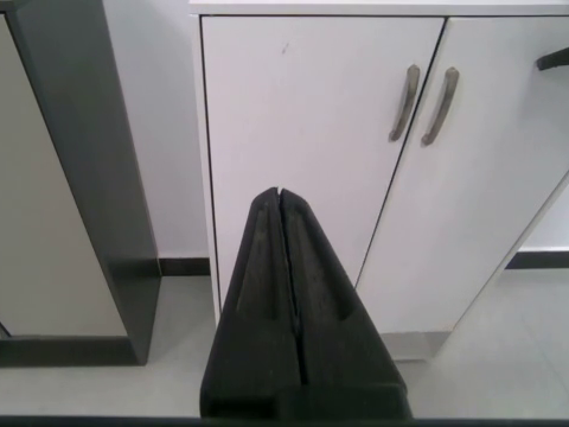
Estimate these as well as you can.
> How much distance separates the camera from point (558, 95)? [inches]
21.5 in or so.
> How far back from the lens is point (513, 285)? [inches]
About 49.6 in from the camera.
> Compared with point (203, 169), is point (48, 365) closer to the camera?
no
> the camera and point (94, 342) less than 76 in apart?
yes
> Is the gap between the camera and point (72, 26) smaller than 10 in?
no
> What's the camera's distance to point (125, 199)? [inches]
31.6 in.
